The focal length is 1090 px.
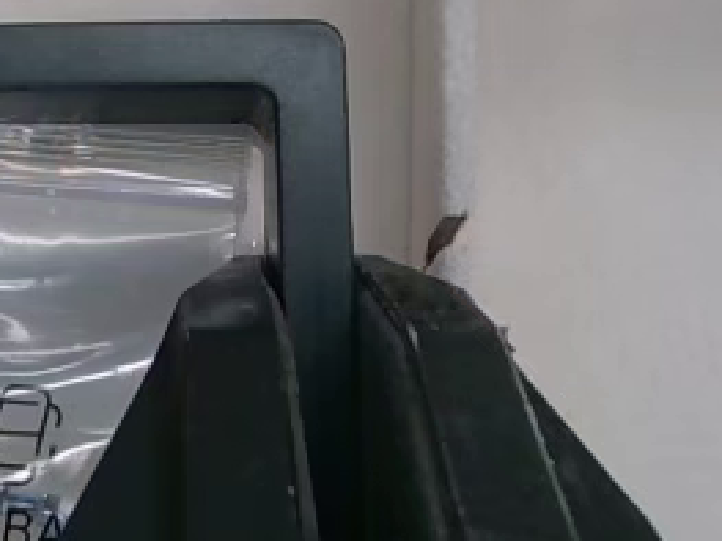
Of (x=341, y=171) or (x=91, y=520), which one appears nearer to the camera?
(x=91, y=520)

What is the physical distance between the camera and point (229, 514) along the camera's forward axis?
0.208ft

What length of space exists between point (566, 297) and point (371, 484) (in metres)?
0.069

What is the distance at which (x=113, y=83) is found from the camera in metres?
0.098

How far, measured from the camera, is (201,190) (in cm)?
10.4

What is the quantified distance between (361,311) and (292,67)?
0.079 ft

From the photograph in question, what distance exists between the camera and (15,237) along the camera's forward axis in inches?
4.05

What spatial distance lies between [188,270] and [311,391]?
0.78 inches

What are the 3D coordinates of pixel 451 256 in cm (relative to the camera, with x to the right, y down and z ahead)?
(1.1, -0.2, 13.5)

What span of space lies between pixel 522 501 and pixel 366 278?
3.0 cm

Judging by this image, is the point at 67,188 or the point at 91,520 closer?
the point at 91,520

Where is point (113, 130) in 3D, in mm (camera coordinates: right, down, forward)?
(-24, -14, 105)

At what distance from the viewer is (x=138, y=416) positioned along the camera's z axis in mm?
75

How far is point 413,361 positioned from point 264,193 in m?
0.032

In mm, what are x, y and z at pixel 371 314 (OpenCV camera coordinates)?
(1, 3, 87)

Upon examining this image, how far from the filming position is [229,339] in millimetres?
77

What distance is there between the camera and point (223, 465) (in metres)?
0.066

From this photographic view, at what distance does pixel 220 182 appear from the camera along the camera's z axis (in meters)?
0.104

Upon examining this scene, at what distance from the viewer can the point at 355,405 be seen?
9.0 cm
